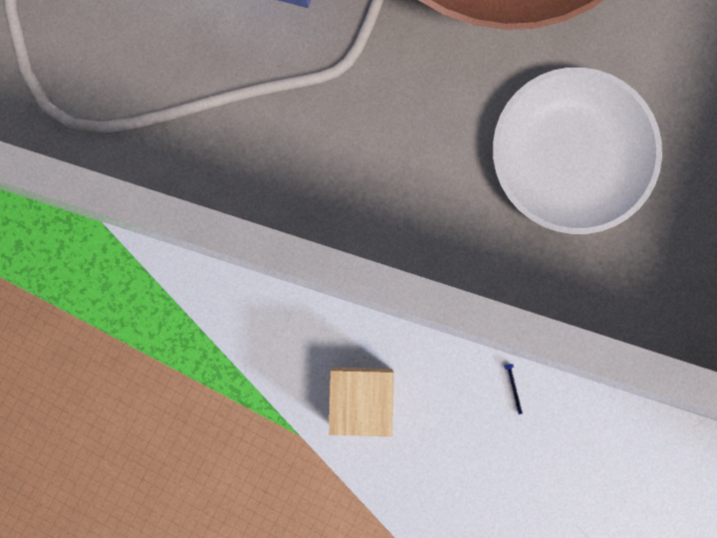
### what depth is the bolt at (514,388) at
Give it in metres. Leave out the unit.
0.41

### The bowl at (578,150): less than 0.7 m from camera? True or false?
True

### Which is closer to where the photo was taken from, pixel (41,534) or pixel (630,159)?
pixel (630,159)

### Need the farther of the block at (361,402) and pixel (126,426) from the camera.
pixel (126,426)

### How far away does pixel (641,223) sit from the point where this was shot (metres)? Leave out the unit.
0.42

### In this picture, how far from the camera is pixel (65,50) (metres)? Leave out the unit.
0.43

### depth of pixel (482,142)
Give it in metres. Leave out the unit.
0.42

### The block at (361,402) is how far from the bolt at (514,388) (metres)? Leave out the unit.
0.09

